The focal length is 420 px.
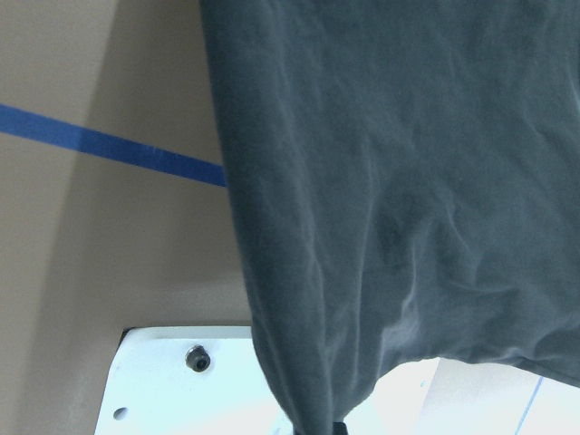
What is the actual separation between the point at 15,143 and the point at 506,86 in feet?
0.89

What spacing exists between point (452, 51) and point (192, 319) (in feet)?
0.68

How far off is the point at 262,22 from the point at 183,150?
6.5cm

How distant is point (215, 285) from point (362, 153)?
0.10 meters

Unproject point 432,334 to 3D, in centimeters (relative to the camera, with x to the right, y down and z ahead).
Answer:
(8.7, 7.0, 25.8)

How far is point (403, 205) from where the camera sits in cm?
22.3

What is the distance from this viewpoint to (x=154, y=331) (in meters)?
0.21

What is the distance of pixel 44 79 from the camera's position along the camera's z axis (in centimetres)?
15.9

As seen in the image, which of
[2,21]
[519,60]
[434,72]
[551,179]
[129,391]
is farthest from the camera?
[551,179]

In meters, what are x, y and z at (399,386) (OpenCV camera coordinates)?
(0.084, 0.128, 0.324)

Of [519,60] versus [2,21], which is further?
[519,60]

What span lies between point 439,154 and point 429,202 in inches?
1.17

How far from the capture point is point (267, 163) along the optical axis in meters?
0.17

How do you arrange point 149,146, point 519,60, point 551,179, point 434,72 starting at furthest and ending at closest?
point 551,179
point 519,60
point 434,72
point 149,146

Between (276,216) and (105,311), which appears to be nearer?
(276,216)

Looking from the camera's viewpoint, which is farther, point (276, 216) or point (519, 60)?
point (519, 60)

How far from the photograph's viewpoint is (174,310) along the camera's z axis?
0.21 m

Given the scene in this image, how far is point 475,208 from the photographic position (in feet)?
0.83

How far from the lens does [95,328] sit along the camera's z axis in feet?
0.64

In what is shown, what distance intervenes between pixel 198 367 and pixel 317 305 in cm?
9.1

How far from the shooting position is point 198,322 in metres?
0.22

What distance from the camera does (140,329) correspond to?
206 millimetres

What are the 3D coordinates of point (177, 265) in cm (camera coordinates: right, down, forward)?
(-5.6, 2.2, 20.8)
